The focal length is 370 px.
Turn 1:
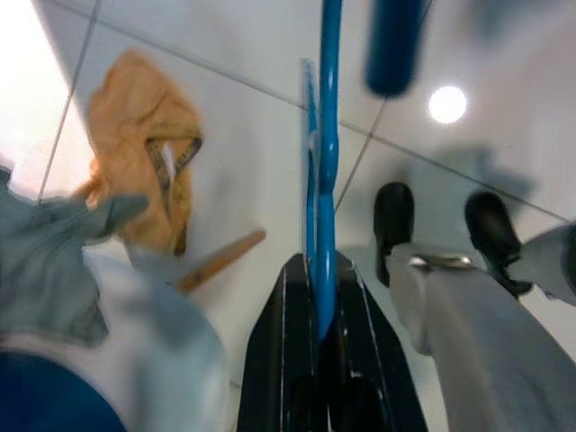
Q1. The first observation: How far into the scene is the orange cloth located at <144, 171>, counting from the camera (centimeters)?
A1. 70.8

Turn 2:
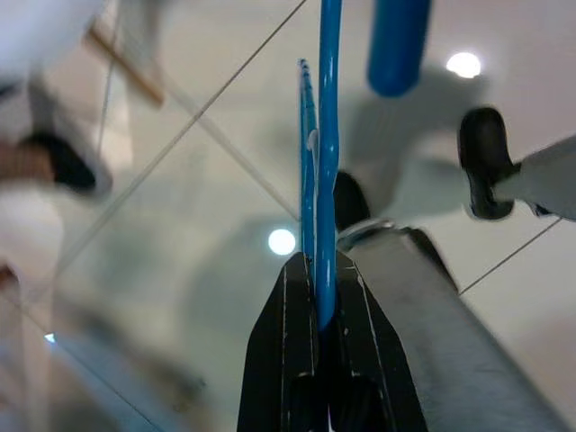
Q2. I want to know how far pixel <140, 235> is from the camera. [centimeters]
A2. 78.6

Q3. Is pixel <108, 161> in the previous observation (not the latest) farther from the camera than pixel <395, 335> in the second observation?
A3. yes

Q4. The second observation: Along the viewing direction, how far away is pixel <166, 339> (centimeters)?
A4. 86.4

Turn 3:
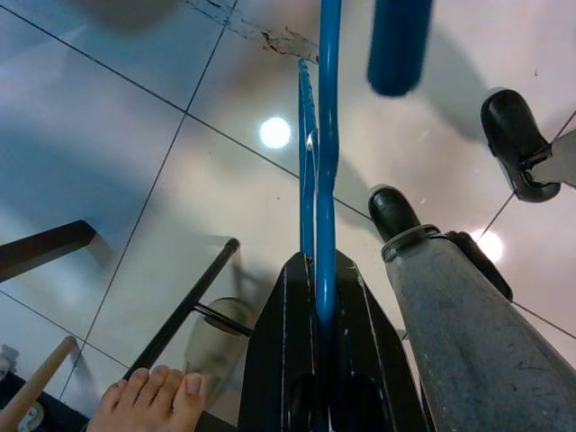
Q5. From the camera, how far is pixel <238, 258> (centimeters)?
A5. 75.7

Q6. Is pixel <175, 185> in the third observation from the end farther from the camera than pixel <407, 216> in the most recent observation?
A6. yes

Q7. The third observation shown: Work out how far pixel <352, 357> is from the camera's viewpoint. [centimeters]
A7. 6.6

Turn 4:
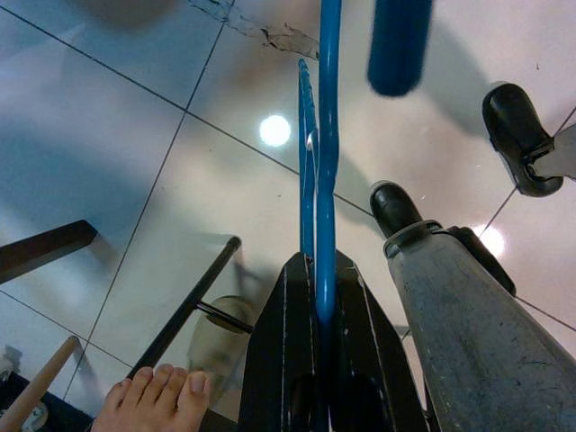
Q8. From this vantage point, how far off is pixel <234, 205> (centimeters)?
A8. 72.9

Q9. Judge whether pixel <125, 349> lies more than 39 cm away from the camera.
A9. yes

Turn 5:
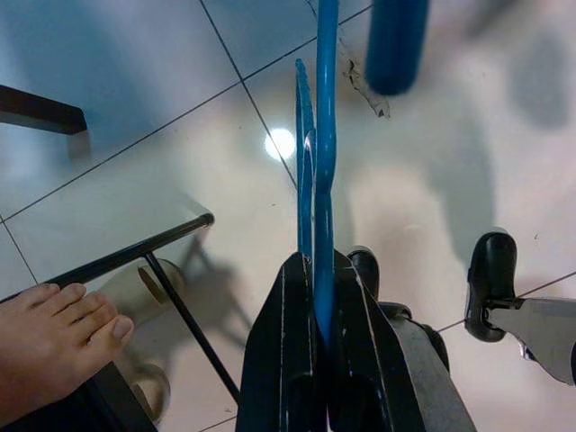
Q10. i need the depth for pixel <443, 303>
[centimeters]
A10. 67.7

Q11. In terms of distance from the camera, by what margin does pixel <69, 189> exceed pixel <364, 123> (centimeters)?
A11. 13.0

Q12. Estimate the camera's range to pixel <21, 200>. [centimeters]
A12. 80.9

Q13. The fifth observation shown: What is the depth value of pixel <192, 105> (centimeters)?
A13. 70.8

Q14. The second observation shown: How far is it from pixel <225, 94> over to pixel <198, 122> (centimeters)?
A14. 7.0

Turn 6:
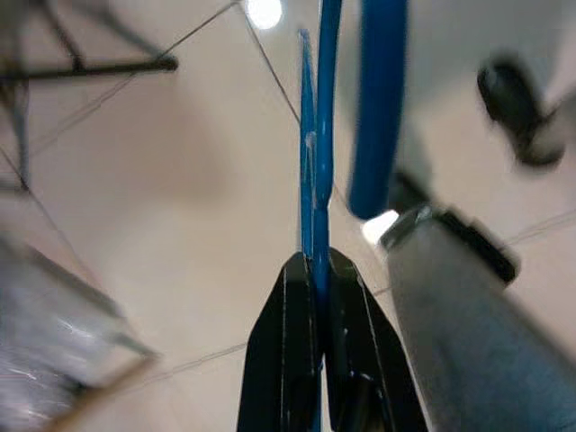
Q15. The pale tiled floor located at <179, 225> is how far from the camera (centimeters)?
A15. 83.8

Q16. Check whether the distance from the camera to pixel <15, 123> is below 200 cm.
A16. yes

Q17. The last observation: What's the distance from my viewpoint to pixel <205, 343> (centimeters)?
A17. 88.1

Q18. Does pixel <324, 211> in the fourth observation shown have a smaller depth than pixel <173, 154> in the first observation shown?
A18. yes

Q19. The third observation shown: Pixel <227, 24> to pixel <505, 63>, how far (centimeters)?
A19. 48.1

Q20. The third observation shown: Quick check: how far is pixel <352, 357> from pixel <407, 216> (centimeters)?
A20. 59.8

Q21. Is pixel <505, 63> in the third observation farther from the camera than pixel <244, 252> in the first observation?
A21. no

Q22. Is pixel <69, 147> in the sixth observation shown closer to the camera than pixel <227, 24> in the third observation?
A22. no

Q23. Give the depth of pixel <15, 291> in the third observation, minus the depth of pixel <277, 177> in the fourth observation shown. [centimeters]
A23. 16.6

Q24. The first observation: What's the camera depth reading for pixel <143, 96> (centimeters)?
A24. 70.2

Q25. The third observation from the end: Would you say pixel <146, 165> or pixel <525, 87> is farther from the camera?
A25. pixel <146, 165>

